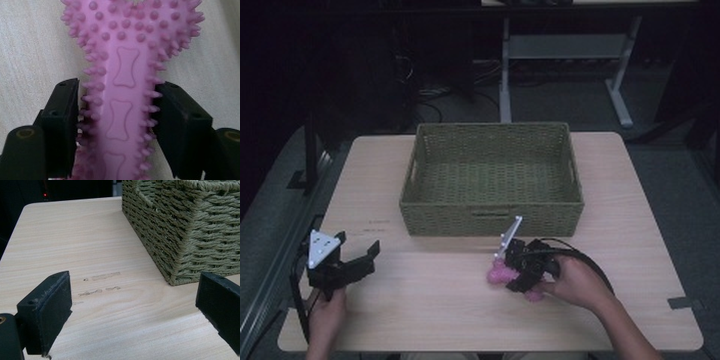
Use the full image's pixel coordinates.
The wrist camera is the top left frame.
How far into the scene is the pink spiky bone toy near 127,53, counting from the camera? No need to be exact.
around 8 centimetres
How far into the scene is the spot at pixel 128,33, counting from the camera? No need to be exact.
around 8 centimetres
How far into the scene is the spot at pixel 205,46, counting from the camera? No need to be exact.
around 12 centimetres
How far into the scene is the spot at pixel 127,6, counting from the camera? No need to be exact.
around 8 centimetres
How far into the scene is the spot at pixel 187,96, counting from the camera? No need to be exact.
around 8 centimetres
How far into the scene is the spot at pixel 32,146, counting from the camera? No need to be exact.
around 6 centimetres
